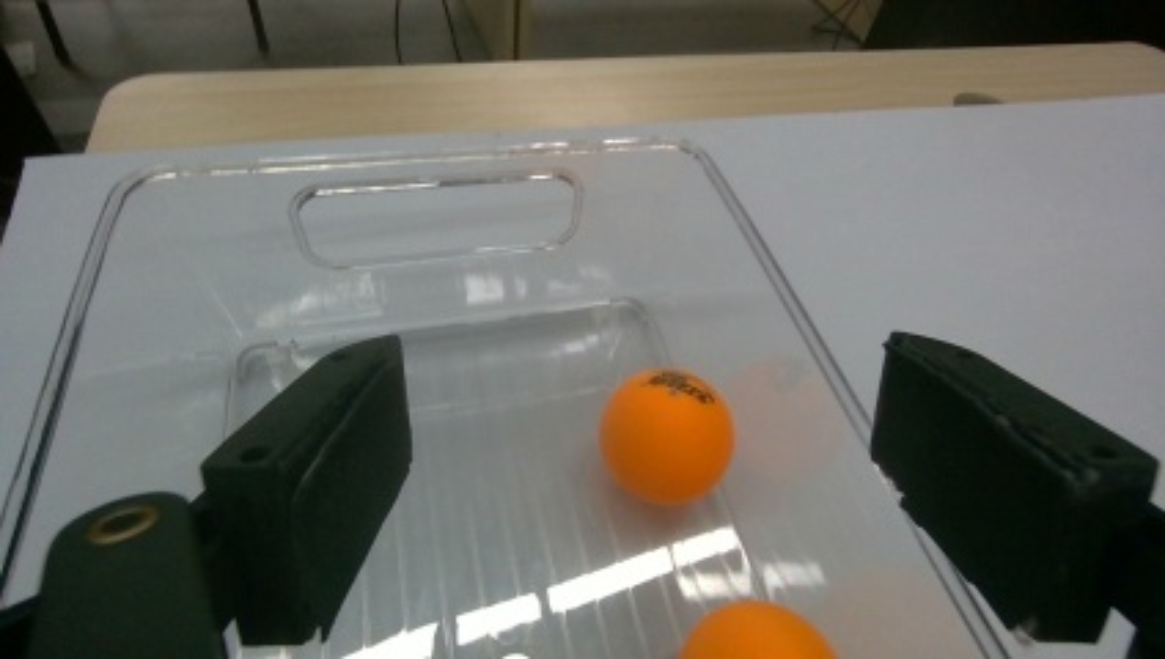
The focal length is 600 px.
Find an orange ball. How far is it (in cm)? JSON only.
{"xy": [666, 432], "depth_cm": 16.6}
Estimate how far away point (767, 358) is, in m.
0.24
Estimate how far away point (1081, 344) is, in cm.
26.4
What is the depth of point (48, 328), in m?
0.21
